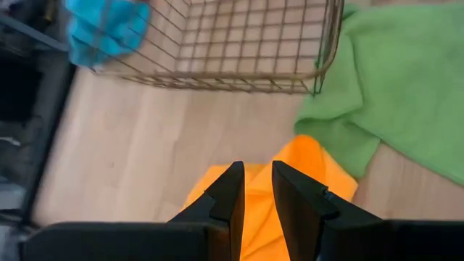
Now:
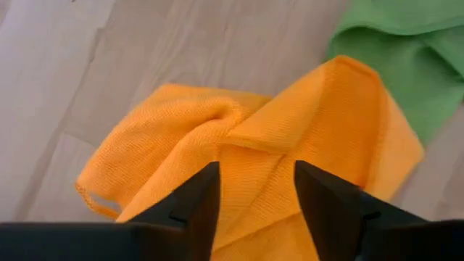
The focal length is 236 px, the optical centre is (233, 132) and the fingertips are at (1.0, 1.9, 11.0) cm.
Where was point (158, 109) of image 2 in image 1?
[210, 181]
